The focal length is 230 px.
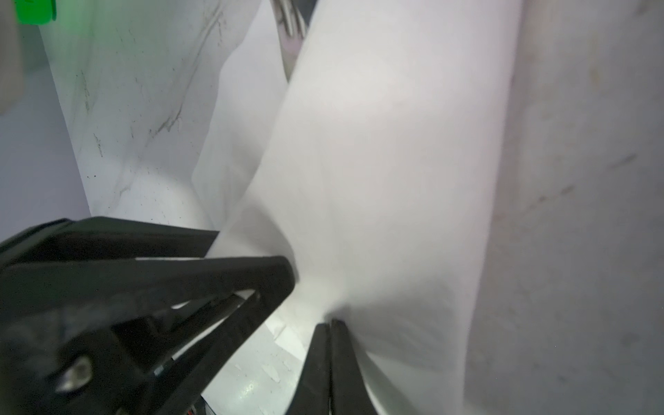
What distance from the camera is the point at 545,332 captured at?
62 millimetres

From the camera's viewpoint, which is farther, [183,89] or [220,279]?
[183,89]

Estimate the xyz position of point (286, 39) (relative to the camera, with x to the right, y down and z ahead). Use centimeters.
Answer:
(-1.6, -5.7, 8.9)

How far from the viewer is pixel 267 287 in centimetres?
8.9

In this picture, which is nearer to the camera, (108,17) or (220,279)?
(220,279)

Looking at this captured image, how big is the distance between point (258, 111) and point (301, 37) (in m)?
0.04

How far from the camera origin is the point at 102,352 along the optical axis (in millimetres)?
68

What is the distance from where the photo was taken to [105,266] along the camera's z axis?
67 mm

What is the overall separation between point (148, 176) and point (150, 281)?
181 millimetres

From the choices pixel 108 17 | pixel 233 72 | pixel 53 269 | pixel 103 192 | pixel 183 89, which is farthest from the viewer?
pixel 103 192

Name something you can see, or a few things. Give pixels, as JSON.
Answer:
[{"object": "napkin", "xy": [377, 180]}]

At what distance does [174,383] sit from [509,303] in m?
0.11

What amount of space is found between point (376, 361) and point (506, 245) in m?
0.06

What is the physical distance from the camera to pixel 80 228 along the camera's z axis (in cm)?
8.3

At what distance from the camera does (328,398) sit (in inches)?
2.38

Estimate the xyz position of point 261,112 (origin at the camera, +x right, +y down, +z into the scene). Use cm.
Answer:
(-3.0, -3.7, 10.5)

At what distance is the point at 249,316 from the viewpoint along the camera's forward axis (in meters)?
0.09

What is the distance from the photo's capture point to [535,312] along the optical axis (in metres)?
0.06
